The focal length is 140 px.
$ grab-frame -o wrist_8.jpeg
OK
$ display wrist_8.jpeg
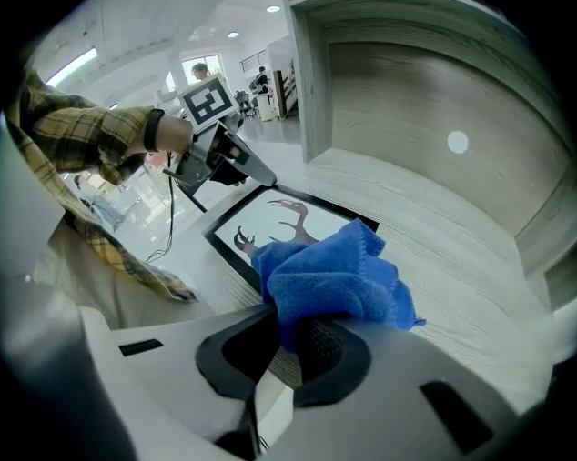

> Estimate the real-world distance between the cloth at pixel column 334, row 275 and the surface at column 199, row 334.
84 millimetres
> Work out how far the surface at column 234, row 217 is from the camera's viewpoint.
213 millimetres
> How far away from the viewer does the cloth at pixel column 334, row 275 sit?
83 millimetres
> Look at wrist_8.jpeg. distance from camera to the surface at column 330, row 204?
207 millimetres
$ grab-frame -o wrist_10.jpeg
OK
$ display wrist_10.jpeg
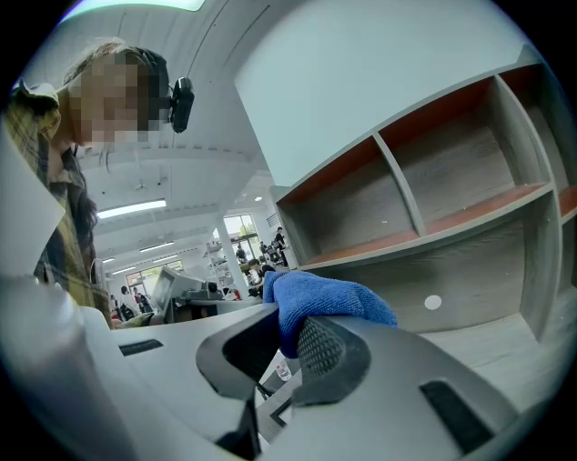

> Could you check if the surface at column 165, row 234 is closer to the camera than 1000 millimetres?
no
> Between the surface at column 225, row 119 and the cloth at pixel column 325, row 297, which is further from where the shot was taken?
the surface at column 225, row 119
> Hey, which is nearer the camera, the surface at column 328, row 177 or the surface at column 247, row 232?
the surface at column 328, row 177
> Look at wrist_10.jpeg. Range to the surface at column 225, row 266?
3595 millimetres
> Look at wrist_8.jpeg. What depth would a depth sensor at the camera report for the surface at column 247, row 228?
194 millimetres
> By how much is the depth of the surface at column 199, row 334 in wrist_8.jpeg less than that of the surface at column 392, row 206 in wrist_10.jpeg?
252 millimetres
